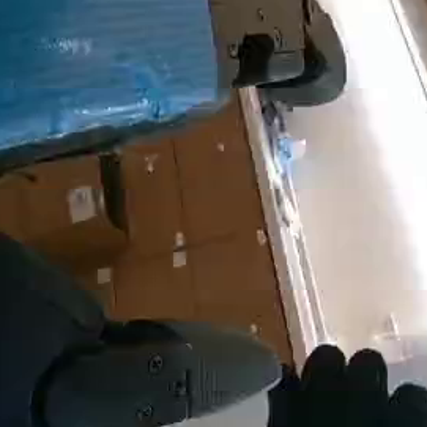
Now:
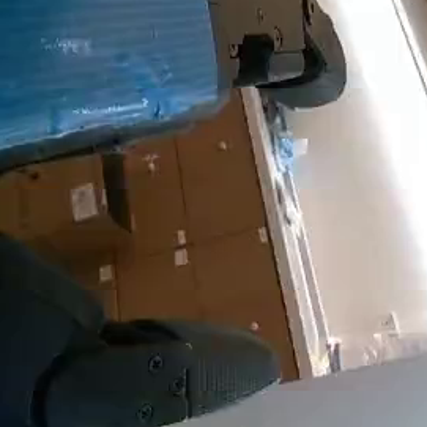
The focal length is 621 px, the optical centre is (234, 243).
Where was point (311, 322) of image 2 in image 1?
[309, 323]
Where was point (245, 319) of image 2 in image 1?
[243, 320]
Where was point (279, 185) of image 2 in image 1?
[277, 186]
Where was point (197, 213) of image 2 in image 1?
[195, 214]
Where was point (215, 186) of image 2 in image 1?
[213, 188]
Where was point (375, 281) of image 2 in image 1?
[374, 282]
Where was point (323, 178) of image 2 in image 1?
[322, 179]
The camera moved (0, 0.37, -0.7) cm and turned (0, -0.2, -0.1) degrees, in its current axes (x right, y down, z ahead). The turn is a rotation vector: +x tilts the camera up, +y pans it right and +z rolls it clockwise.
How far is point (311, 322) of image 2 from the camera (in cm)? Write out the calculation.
Same point in image 1: (309, 323)
Lens distortion: small
Without the rotation = (309, 323) rotated by (0, 0.2, 0.1) degrees = (311, 323)
Shift in y = 323 - 322 = 1 px, too small to triangulate
Depth ≈ 183.3 cm
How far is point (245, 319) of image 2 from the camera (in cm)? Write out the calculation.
Same point in image 1: (243, 320)
Lens distortion: small
Without the rotation = (243, 320) rotated by (0, 0.2, 0.1) degrees = (245, 320)
Shift in y = 320 - 319 = 1 px, too small to triangulate
Depth ≈ 178.3 cm
